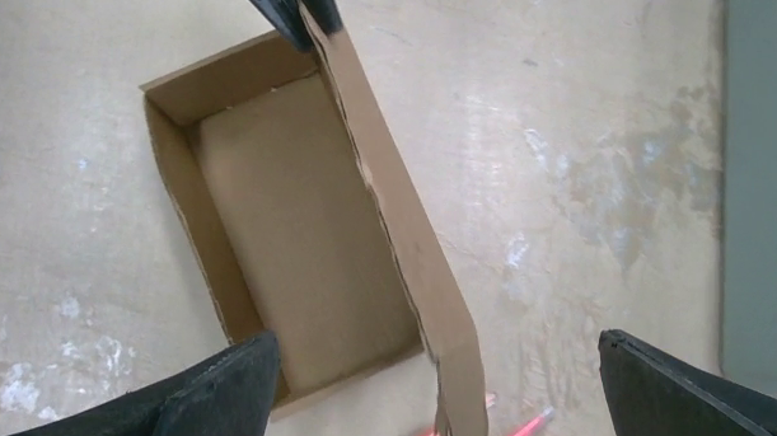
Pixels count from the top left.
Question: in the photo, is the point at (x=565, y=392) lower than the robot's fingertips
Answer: yes

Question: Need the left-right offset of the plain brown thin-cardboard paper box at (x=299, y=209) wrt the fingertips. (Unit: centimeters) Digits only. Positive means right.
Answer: -8.4

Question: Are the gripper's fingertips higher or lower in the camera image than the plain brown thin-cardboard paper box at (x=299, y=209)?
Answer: lower

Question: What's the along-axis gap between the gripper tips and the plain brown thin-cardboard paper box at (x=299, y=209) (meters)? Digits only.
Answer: 0.149

